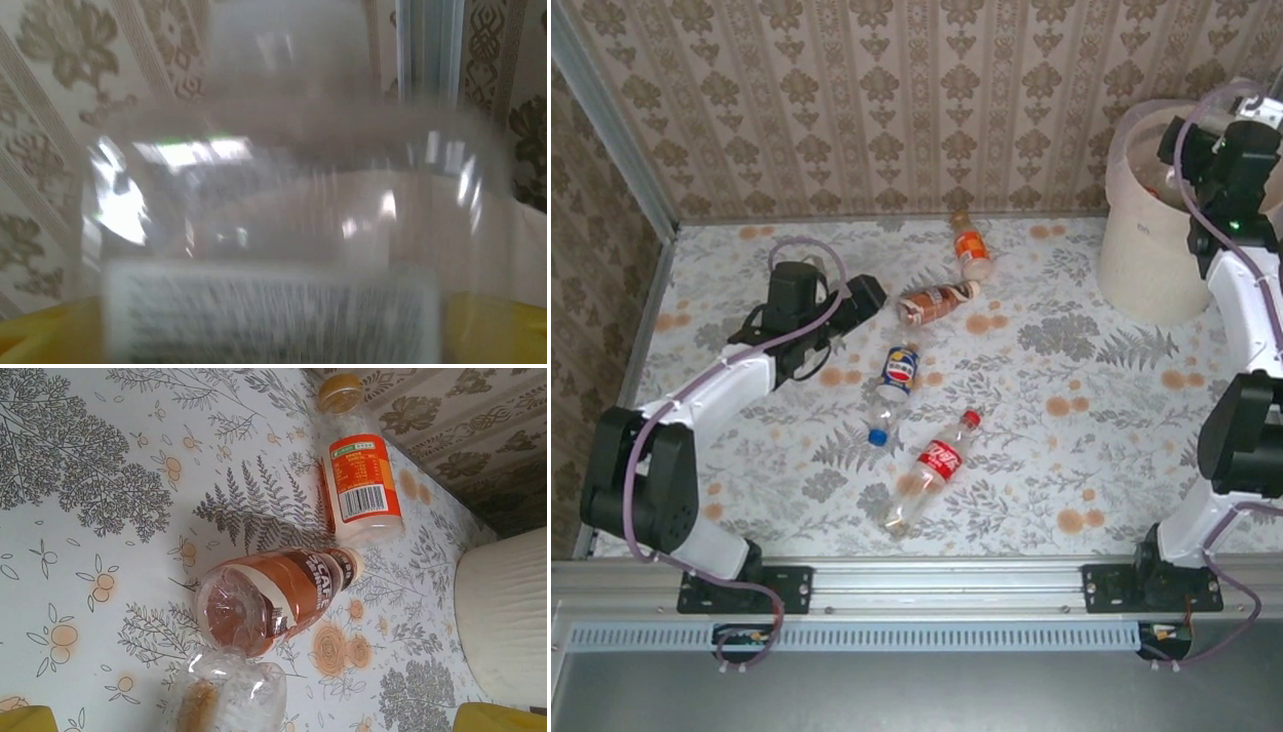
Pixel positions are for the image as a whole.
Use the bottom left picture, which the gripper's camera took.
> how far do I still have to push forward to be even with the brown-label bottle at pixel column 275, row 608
0.120 m
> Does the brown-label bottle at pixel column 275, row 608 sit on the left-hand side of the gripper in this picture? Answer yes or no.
No
